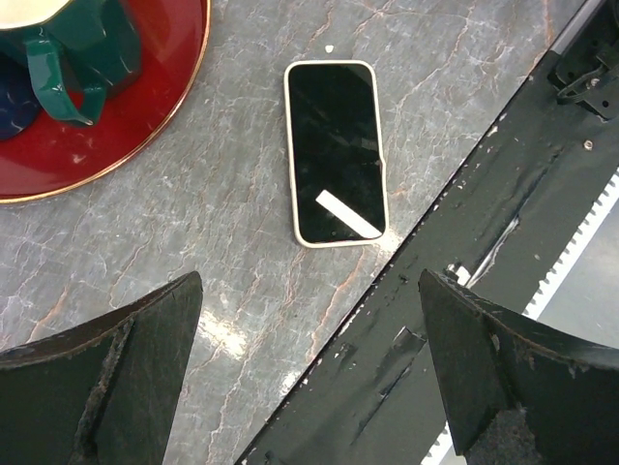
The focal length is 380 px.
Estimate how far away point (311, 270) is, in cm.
30.4
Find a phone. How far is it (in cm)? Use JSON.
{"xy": [332, 99], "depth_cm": 30.5}
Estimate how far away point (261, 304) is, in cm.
29.8
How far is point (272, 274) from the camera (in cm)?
30.1
